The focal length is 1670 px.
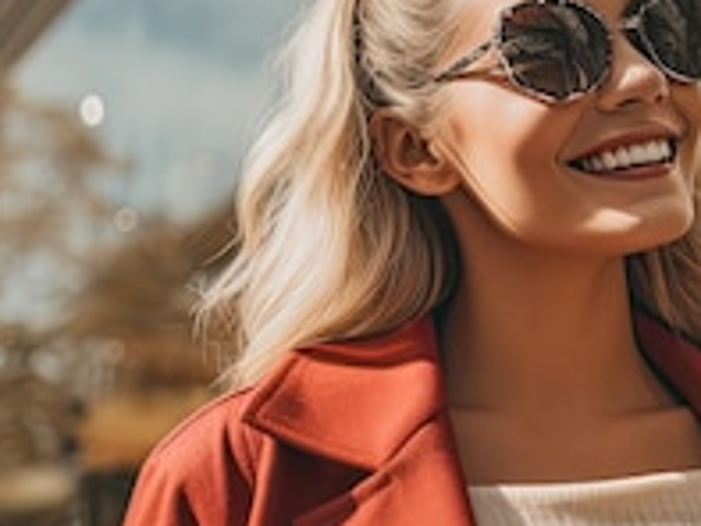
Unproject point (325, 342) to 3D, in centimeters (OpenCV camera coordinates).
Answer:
(-2, 7, 152)

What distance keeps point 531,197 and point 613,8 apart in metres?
0.19

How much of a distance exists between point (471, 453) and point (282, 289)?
28 centimetres

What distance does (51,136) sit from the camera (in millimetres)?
5881

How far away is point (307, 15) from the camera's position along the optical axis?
1.79 metres

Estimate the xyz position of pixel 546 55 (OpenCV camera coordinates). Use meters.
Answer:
(0.17, -0.18, 1.45)

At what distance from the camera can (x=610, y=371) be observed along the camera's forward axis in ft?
5.08

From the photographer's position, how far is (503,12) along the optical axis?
1463mm

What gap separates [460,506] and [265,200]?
55 centimetres

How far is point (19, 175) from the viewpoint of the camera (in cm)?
603

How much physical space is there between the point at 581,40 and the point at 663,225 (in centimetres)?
18

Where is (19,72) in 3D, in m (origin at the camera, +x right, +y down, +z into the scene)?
(-1.14, -0.67, 6.14)

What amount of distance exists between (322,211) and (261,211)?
0.18 meters

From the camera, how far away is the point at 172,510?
4.52 feet

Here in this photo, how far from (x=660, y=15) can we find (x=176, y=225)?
3.48 metres

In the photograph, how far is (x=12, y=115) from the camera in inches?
243

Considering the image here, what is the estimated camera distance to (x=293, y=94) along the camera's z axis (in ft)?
5.57
